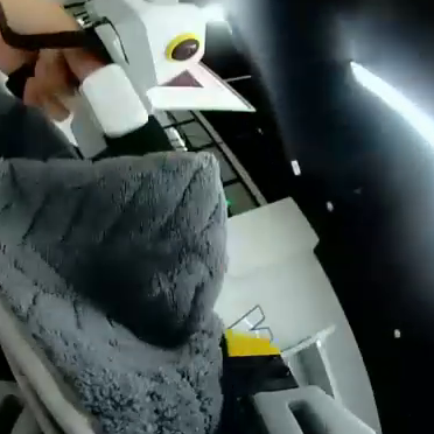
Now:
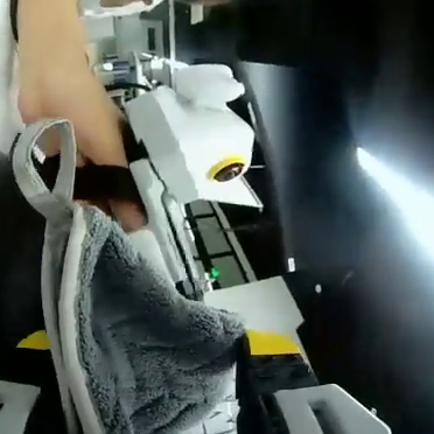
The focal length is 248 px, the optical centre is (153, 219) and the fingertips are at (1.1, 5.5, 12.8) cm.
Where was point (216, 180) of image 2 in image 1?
[174, 59]
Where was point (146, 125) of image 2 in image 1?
[106, 1]
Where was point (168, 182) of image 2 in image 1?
[127, 53]
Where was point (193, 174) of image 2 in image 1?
[152, 51]
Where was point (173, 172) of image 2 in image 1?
[132, 41]
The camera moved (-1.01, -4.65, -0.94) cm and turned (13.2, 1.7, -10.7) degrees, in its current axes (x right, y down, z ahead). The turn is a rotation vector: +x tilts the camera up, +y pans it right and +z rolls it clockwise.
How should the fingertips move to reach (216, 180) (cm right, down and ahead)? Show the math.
Same point in image 1: (174, 59)
Lens distortion: too large to triangulate
Depth ~ 16.0 cm
Right of the camera ~ 4.2 cm
Down from the camera ~ -2.6 cm
From the fingertips = (right, down, depth) - fingertips = (4.2, -2.6, 16.0) - (1.1, 5.5, 12.8) = (3.1, -8.1, 3.2) cm
Between the fingers? no
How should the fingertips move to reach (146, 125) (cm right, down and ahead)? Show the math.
Same point in image 1: (106, 1)
Lens distortion: too large to triangulate
Depth ~ 14.4 cm
Right of the camera ~ -0.4 cm
Down from the camera ~ -5.8 cm
From the fingertips = (right, down, depth) - fingertips = (-0.4, -5.8, 14.4) - (1.1, 5.5, 12.8) = (-1.5, -11.3, 1.6) cm
Between the fingers? no
